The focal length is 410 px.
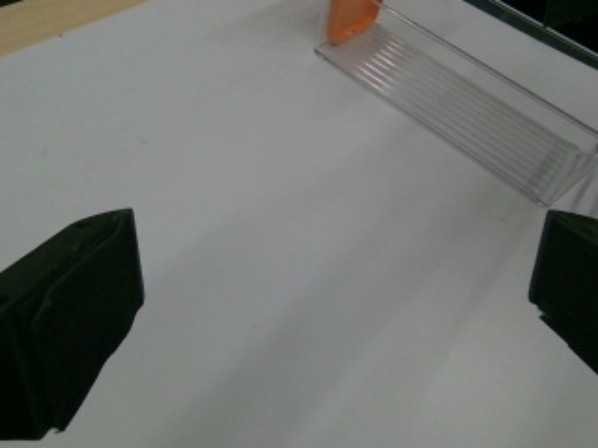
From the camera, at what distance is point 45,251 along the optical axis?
73 millimetres

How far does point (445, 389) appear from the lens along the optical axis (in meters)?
0.230

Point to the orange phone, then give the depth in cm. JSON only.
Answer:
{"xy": [348, 19], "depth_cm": 39.1}

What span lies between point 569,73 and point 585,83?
20mm

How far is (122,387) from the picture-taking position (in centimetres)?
20.8

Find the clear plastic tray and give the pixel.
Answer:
[492, 103]

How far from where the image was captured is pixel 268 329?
235 millimetres

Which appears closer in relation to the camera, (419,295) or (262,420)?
(262,420)

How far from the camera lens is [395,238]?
0.927 feet

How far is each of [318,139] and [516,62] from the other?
264mm

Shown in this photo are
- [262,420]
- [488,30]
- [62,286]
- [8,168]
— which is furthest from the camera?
[488,30]

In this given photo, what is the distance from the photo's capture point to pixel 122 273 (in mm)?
83

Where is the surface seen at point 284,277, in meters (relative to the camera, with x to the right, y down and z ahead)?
(-0.009, 0.033, 0.255)

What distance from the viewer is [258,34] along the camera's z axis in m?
0.389

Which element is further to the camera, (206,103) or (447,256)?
(206,103)

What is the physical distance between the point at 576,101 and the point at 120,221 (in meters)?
0.470

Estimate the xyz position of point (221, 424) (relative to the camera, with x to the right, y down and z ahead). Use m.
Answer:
(-0.039, 0.101, 0.205)

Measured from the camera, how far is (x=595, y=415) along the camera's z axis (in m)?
0.233

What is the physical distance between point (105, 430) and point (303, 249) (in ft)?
0.478
